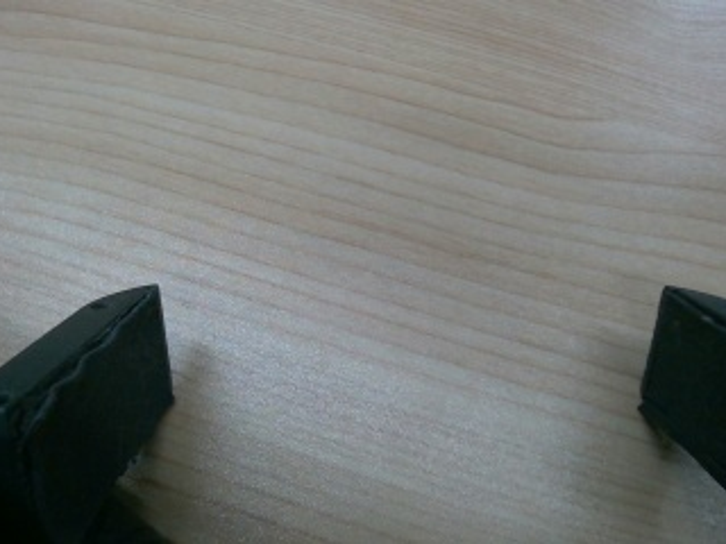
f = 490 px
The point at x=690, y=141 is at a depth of 12.3 cm.
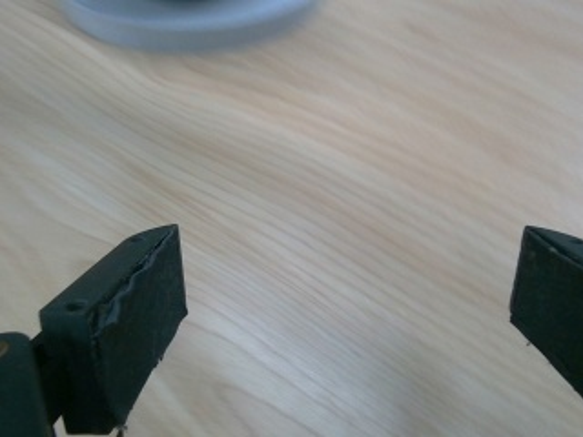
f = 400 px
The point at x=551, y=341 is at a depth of 8.1 cm.
